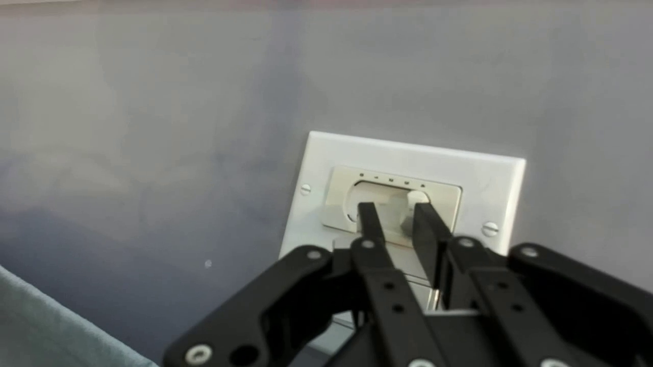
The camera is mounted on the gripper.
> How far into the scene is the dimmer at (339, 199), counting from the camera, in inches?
8.0
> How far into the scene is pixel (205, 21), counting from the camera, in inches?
10.7
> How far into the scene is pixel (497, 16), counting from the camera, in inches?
7.3
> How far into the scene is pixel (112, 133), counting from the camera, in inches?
11.9
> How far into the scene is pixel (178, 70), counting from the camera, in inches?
11.0
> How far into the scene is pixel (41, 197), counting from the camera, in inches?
13.0
